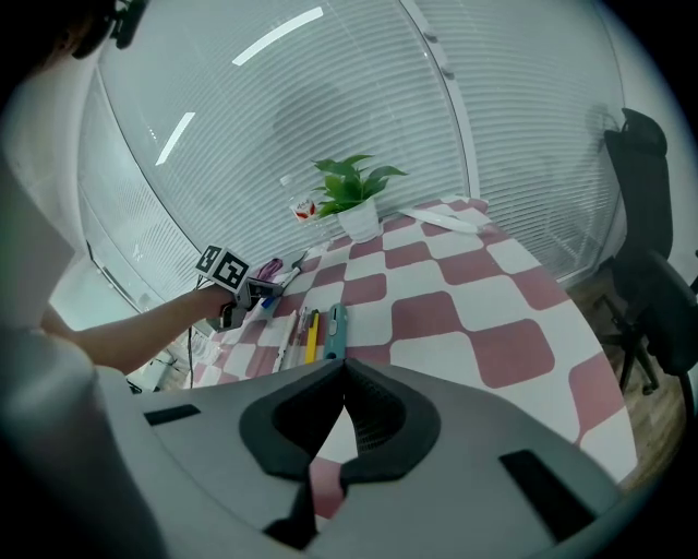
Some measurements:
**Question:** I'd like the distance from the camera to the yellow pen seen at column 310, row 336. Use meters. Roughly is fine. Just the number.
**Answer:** 0.25

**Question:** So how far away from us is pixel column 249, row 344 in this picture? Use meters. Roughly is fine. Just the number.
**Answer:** 0.31

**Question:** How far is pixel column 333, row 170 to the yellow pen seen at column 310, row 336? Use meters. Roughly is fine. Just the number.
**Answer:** 0.31

